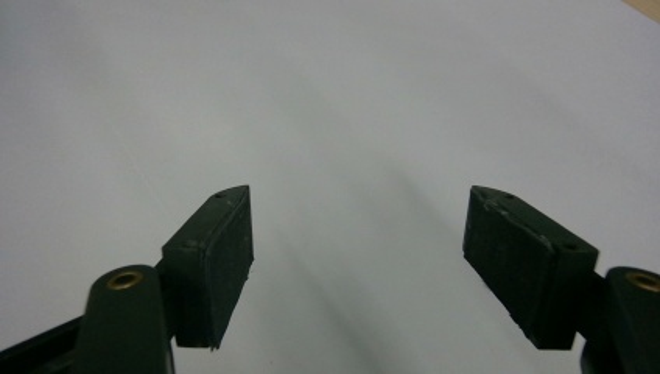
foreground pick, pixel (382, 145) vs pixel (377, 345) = pixel (377, 345)
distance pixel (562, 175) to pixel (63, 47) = 321 mm
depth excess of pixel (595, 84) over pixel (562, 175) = 33 mm
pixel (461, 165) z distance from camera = 202 mm
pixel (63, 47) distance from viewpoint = 212 mm
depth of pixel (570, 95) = 232 mm
